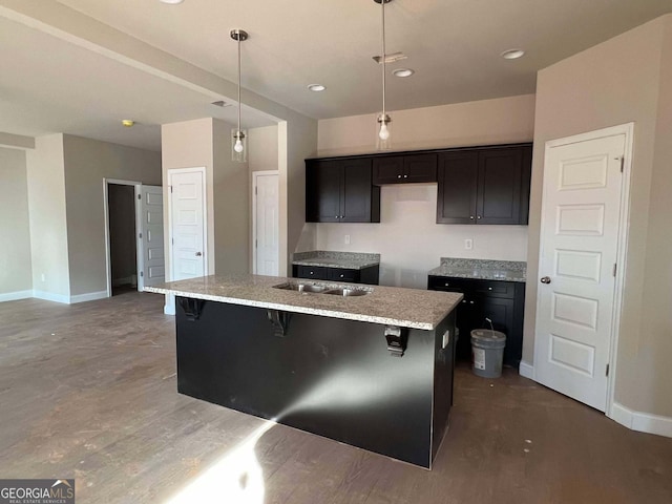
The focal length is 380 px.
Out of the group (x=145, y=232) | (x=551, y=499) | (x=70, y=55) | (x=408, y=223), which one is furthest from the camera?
(x=145, y=232)

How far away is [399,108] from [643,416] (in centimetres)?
374

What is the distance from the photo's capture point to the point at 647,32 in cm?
255

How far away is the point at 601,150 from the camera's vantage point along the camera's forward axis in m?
2.83

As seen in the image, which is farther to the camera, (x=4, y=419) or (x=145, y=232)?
(x=145, y=232)

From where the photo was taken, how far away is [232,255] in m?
5.37

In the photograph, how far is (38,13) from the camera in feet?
7.65

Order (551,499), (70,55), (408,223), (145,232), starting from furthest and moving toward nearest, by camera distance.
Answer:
(145,232)
(408,223)
(70,55)
(551,499)

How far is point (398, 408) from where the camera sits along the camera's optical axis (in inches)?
88.5

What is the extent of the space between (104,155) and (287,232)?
405 centimetres

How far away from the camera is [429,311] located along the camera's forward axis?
2107 mm

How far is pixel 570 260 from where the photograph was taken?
308cm

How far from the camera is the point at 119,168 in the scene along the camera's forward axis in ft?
22.1

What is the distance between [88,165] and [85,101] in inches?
97.2

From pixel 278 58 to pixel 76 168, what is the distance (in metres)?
4.76

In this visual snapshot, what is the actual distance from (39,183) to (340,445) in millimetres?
6765

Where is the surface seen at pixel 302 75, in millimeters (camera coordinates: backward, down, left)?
(-3547, -1655, 309)

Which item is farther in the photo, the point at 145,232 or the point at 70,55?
the point at 145,232

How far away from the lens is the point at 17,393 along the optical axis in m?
3.07

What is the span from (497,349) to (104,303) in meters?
5.98

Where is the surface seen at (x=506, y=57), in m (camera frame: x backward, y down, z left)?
(-3.14, -1.61, -1.41)

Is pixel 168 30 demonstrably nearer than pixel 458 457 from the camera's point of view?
No

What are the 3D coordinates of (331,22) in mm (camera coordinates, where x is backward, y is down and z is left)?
(-2633, -1593, 33)
